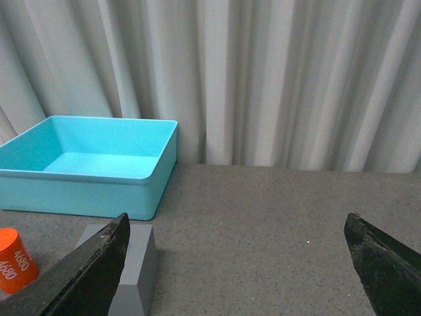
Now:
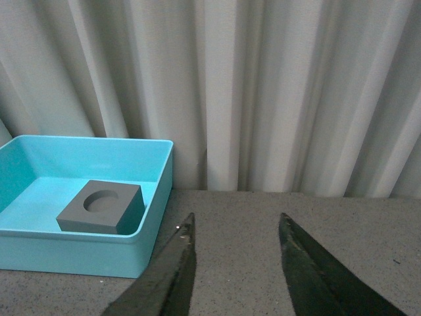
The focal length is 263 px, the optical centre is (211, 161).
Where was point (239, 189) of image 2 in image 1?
[233, 164]
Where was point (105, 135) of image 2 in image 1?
[122, 117]
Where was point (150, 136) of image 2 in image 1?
[159, 118]
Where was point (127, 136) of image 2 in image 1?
[139, 117]
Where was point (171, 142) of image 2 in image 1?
[175, 122]
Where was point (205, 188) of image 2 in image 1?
[204, 162]
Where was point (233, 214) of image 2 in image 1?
[227, 181]
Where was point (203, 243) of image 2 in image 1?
[201, 199]
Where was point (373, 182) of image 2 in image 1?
[347, 159]
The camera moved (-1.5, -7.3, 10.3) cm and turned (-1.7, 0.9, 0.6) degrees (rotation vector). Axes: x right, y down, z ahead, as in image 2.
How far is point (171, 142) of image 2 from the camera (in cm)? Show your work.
Match in image 1: (175, 122)
Lens distortion: small
Without the rotation = (175, 122) rotated by (1.7, -0.9, -0.6) degrees = (170, 114)
Disparity in y = 114 - 142 = -28 px
Pixels from centre = 114 - 161 = -47 px
Depth = (focal length · move down - pixels from centre · move ahead) / disparity = (263 · (-7.3) - (-47) · 10.3) / (-28) = (-1919.9 - (-484.1)) / (-28) = -1435.8 / (-28) = 51.3 cm
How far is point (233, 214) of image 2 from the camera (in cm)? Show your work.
Match in image 1: (227, 181)
Lens distortion: small
Without the rotation = (227, 181) rotated by (1.7, -0.9, -0.6) degrees = (223, 173)
Disparity in y = 173 - 214 = -41 px
Pixels from centre = 173 - 161 = 12 px
Depth = (focal length · move down - pixels from centre · move ahead) / disparity = (263 · (-7.3) - 12 · 10.3) / (-41) = (-1919.9 - 123.6) / (-41) = -2043.5 / (-41) = 49.8 cm
